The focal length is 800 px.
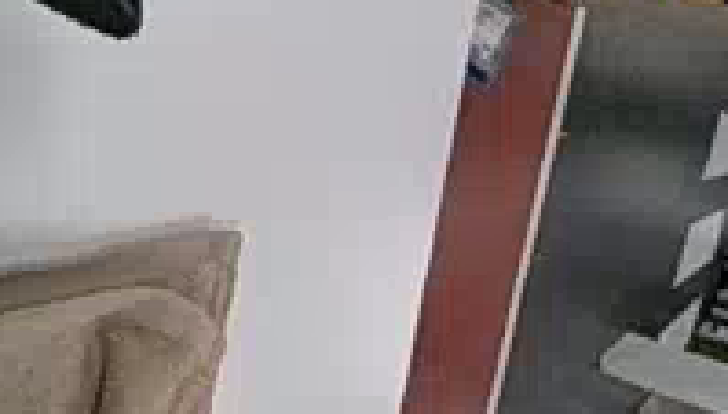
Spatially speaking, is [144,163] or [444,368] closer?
[144,163]

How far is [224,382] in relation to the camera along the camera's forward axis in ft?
1.261

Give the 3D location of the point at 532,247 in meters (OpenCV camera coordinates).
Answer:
(0.682, 0.163, 3.139)

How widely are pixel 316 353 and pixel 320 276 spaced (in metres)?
0.048

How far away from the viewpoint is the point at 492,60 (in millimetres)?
2070

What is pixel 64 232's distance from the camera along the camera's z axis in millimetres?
290

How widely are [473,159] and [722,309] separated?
722.0 cm

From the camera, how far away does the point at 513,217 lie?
288.3 cm

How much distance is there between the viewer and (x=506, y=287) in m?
3.017

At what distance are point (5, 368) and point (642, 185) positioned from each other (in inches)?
177.48

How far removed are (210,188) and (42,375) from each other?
10.1 cm

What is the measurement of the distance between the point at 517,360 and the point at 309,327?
3.090m

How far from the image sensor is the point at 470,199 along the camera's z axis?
2.528 meters

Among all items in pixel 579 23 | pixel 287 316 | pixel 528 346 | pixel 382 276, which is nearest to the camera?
pixel 287 316

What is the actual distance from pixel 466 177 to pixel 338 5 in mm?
2094

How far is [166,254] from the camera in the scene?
1.071ft

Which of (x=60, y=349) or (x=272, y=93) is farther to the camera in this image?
(x=272, y=93)

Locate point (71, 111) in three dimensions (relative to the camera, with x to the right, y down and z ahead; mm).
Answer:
(-97, -31, 280)

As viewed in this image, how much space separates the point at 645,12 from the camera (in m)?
2.389

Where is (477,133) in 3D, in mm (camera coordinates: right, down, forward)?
(354, -224, 2436)

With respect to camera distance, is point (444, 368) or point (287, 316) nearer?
point (287, 316)

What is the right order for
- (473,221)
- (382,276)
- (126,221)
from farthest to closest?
(473,221) > (382,276) > (126,221)

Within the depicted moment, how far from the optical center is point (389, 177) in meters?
0.459
